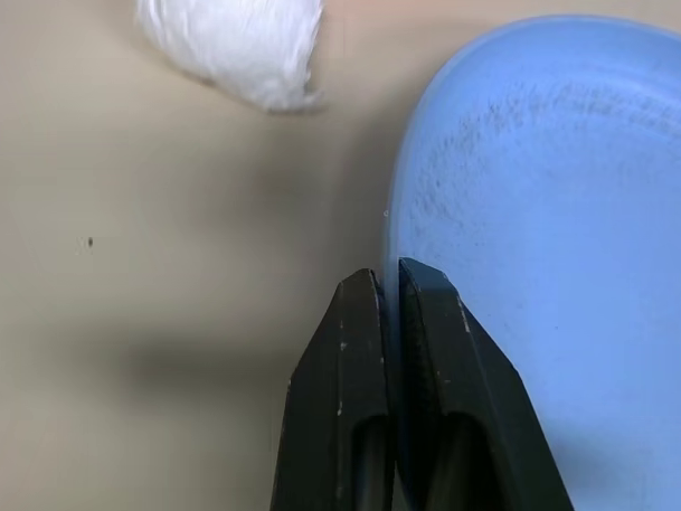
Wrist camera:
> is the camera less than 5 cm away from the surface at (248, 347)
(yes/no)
no
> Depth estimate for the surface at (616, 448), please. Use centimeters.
Approximately 10.7 cm.
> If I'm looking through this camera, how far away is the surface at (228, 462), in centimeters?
The depth is 9.2 cm.
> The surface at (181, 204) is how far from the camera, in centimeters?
11.8 cm from the camera.
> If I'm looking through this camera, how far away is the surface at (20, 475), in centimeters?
8.7 cm or so.
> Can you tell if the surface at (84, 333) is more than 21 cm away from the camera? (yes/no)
no
